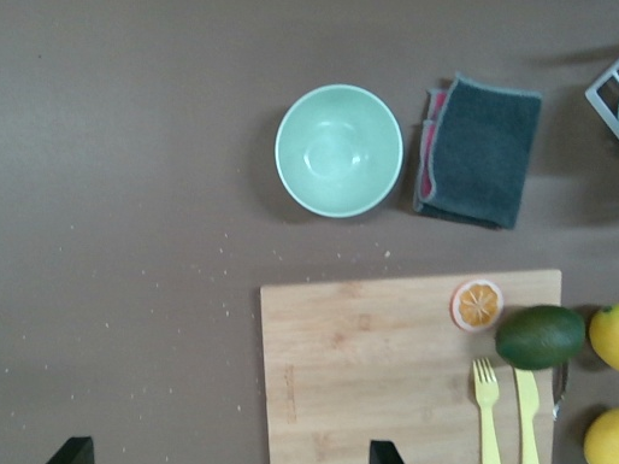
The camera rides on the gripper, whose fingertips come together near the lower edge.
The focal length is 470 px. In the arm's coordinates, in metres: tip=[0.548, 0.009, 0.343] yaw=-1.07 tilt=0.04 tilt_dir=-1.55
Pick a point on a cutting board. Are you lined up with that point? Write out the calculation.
Cutting board: pixel (369, 358)
Where the gripper would land: (243, 294)
Offset right in the image ~ 0.137 m
Offset up in the image ~ -0.071 m
Image right, in the arm's axes = (cos(yaw), sin(yaw)) = (cos(-1.07), sin(-1.07)) = (0.480, -0.877)
Image up, in the arm's axes = (-sin(yaw), cos(yaw)) = (0.877, 0.480)
Move = offset right * image right + offset up * image up = 0.137 * (0.480, -0.877) + (-0.071) * (0.877, 0.480) = (0.003, -0.154) m
Goal = tip + move = (0.548, 0.009) + (0.003, -0.154) = (0.551, -0.145) m
Length of the move = sqrt(0.003**2 + (-0.154)**2) = 0.154 m
Lined up (within 0.02 m)? 0.154 >= 0.02, so no
